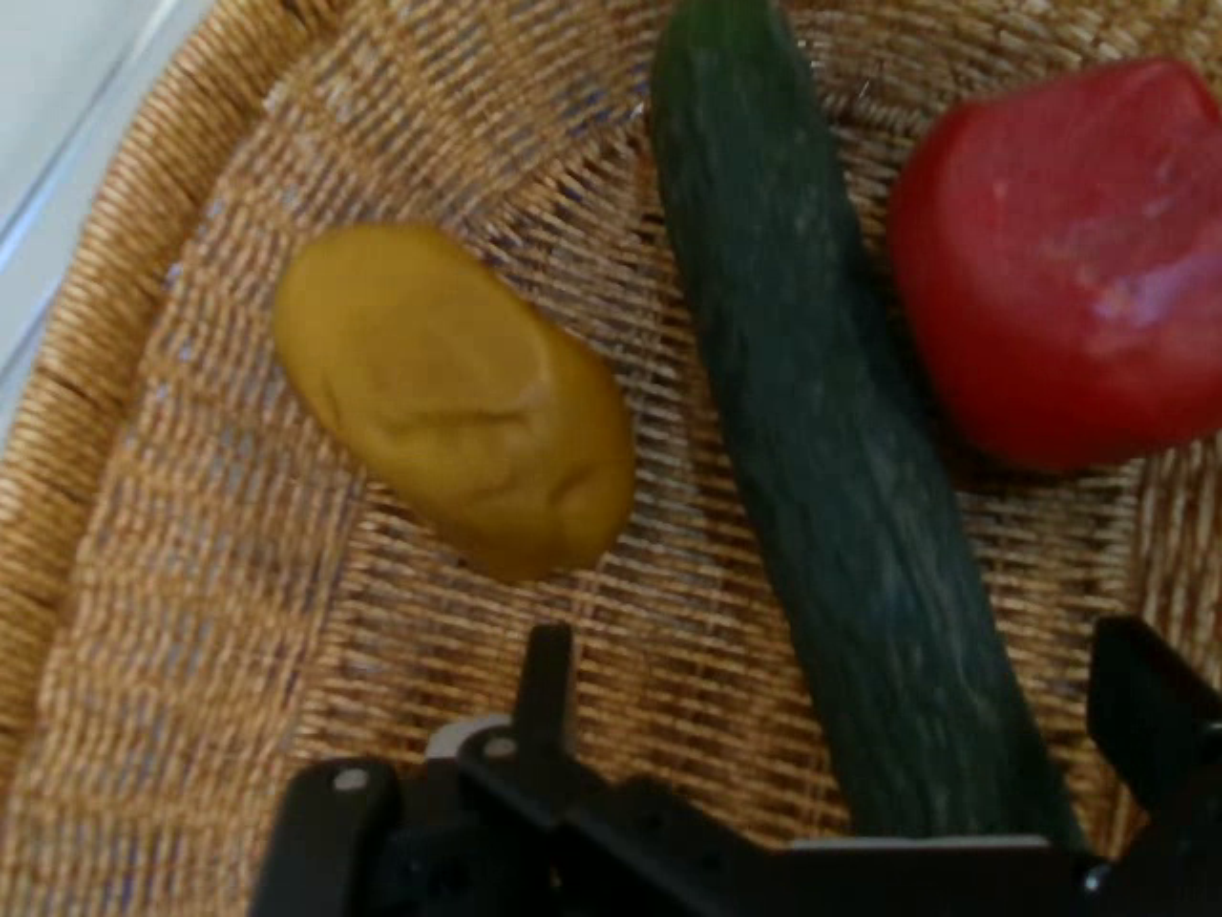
- Is the width of the yellow-brown potato at (459, 404) above 0.023 m?
[a] Yes [b] No
- [a] Yes
- What's the real length of the yellow-brown potato at (459, 404), longest dimension?
[a] 0.14 m [b] 0.09 m [c] 0.23 m
- [b] 0.09 m
- Find the distance between the cucumber at (839, 497) and the red fruit at (1081, 260).
[a] 0.06 m [b] 0.03 m [c] 0.12 m
- [a] 0.06 m
